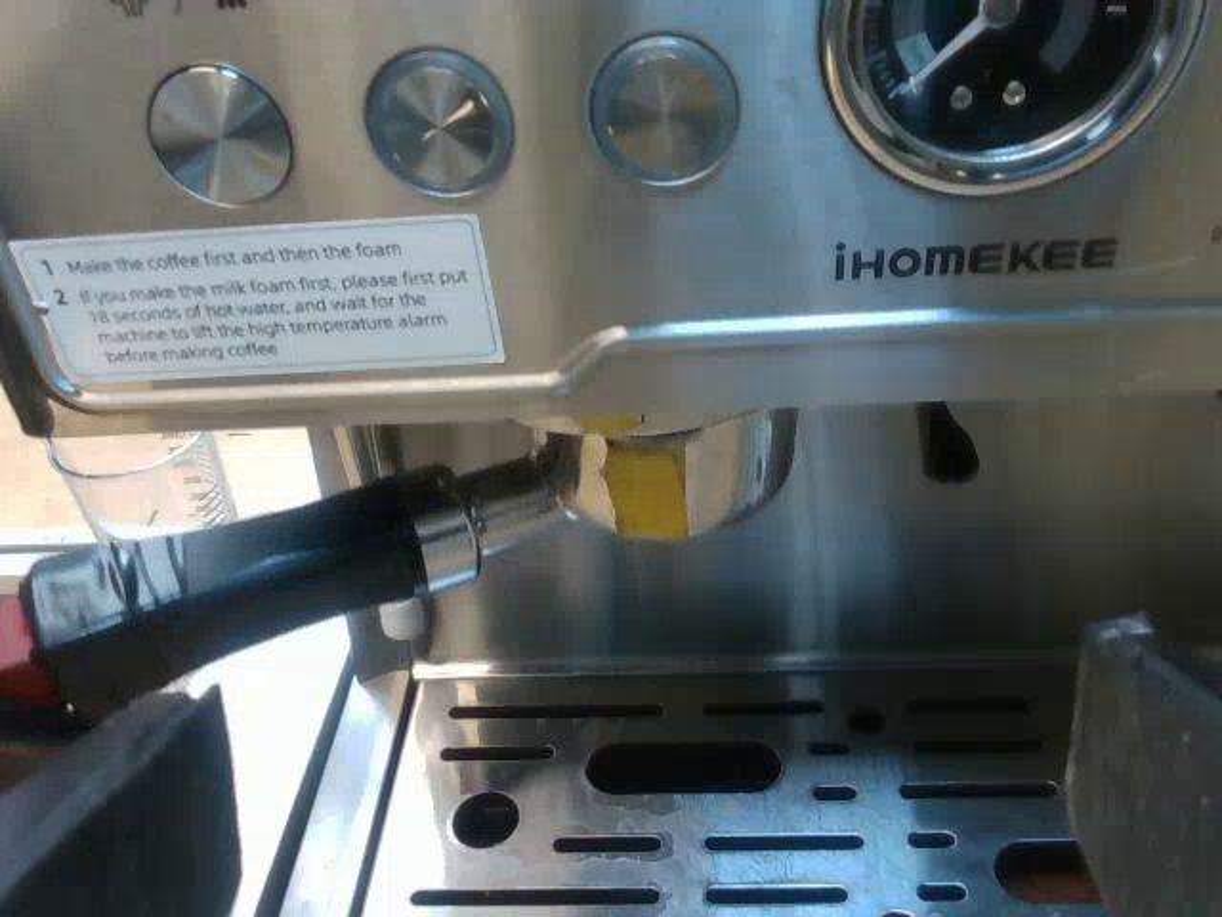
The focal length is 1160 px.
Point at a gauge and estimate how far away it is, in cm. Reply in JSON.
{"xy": [974, 96], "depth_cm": 16.1}
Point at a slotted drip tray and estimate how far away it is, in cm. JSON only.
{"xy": [881, 791], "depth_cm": 32.5}
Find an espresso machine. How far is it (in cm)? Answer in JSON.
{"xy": [783, 329], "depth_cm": 18.0}
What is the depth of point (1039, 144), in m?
0.16
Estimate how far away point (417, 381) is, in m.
0.19
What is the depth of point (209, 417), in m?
0.20
